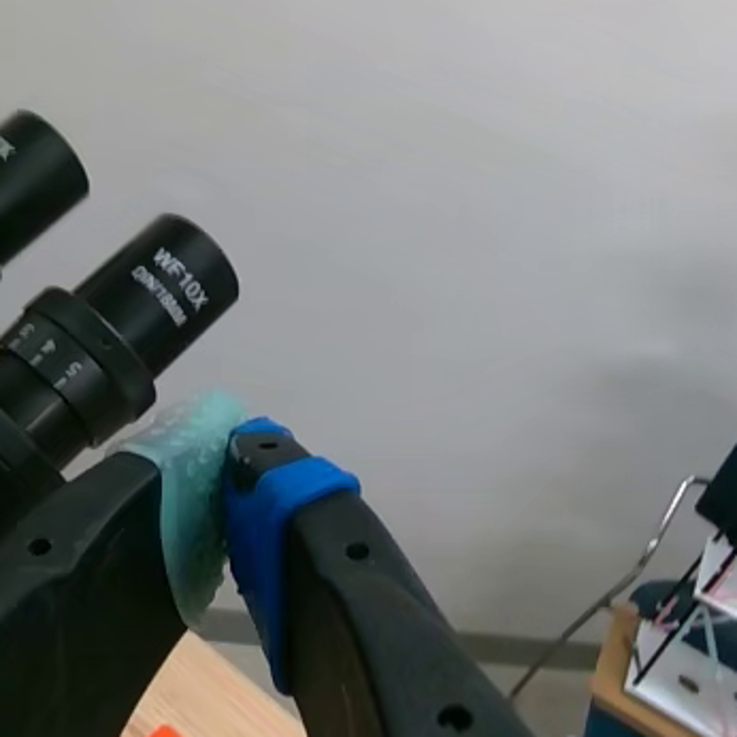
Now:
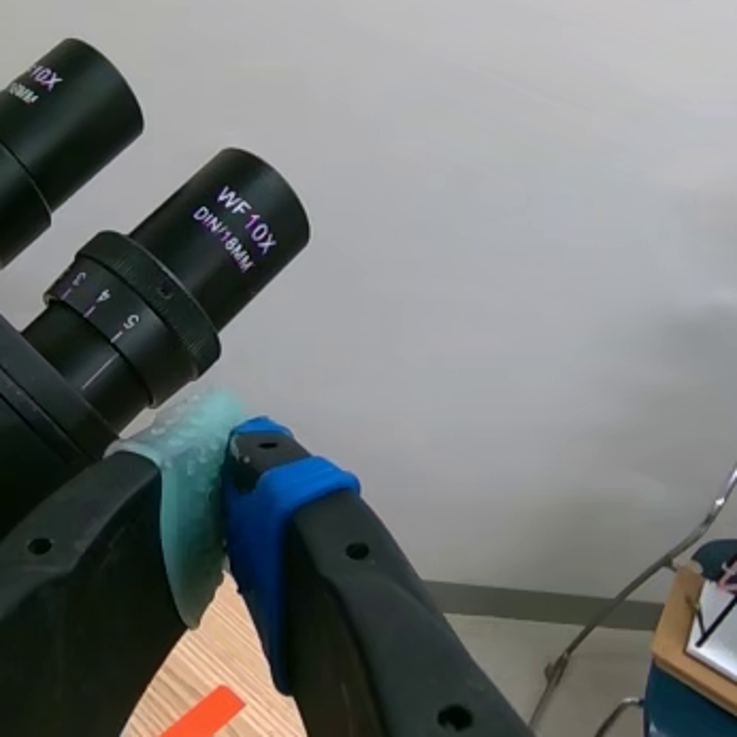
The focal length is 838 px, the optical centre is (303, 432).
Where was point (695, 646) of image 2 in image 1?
[632, 685]
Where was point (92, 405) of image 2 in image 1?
[37, 445]
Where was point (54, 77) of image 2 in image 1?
[7, 146]
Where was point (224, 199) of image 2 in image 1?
[160, 259]
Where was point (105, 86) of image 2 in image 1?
[54, 154]
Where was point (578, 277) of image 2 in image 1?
[515, 327]
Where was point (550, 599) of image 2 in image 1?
[494, 642]
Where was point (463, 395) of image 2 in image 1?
[406, 440]
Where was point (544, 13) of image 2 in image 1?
[479, 79]
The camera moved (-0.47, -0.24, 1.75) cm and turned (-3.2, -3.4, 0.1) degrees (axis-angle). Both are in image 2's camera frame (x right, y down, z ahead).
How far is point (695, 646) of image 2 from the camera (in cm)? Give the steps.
Same point in image 1: (632, 685)
Lens distortion: small
Without the rotation = (632, 685) rotated by (3.2, 3.4, -0.1) degrees = (686, 640)
Parallax in x = 686 - 695 = -9 px, too small to triangulate
Depth ≈ 99.5 cm
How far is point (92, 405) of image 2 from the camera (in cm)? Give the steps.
Same point in image 1: (37, 445)
Lens distortion: small
Without the rotation = (37, 445) rotated by (3.2, 3.4, -0.1) degrees = (91, 399)
Parallax in y = 399 - 405 = -6 px, too small to triangulate
Depth ≈ 15.3 cm
